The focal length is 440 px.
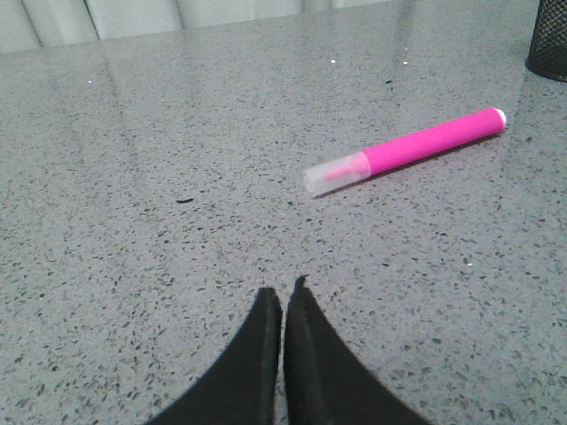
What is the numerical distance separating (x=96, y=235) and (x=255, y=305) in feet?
0.519

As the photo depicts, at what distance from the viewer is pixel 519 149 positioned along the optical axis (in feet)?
0.824

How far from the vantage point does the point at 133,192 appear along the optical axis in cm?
26.0

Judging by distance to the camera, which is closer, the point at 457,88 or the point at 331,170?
the point at 331,170

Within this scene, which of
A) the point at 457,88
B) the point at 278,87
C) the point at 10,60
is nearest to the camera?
the point at 457,88

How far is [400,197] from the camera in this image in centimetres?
22.7

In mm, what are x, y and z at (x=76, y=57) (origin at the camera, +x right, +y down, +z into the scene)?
(-244, -162, 520)

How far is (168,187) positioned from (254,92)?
0.473 ft

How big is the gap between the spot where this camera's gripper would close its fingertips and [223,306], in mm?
69

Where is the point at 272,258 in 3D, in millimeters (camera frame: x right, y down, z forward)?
(-5, 29, 200)

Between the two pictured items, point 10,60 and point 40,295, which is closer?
point 40,295

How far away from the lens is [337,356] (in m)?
0.081

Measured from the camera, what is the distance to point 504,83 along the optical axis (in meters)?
0.322

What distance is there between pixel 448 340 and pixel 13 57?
0.614 metres

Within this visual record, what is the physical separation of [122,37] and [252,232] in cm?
46.5

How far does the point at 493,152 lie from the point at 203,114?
21.0cm

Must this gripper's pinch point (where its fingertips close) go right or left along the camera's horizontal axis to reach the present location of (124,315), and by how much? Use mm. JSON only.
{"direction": "left", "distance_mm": 66}

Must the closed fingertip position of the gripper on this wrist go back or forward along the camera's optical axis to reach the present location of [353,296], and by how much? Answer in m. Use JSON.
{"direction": "forward", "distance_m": 0.061}

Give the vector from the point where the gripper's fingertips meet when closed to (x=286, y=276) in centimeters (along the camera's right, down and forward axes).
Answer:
(0.2, 0.3, 7.3)

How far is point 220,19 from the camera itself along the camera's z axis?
581 mm

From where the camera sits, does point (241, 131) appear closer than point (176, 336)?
No

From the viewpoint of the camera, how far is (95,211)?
248mm

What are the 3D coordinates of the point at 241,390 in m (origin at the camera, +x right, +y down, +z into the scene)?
(-0.007, 0.031, 0.069)

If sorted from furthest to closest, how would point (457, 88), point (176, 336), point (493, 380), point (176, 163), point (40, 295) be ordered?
point (457, 88) → point (176, 163) → point (40, 295) → point (176, 336) → point (493, 380)

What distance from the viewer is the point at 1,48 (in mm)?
579

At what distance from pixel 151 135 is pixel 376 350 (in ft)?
0.766

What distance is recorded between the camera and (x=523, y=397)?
136mm
